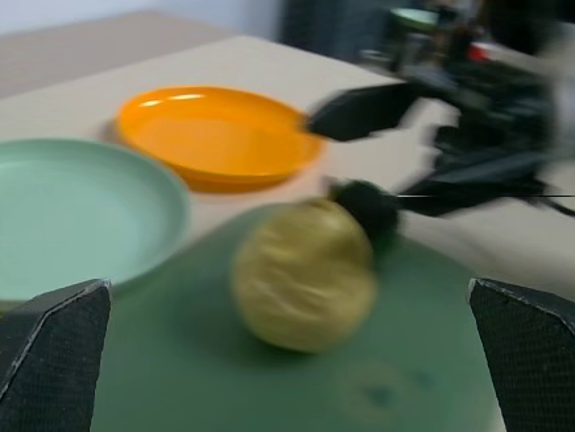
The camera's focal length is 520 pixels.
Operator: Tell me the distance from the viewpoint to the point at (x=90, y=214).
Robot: I'd say 14.1 inches.
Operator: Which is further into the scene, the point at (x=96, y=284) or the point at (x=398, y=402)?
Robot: It's the point at (x=398, y=402).
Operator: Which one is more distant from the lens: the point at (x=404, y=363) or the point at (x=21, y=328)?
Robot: Probably the point at (x=404, y=363).
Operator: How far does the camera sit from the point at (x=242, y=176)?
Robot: The point at (x=242, y=176) sits about 16.4 inches away.
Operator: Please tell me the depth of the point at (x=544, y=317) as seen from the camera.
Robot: 3.2 inches.
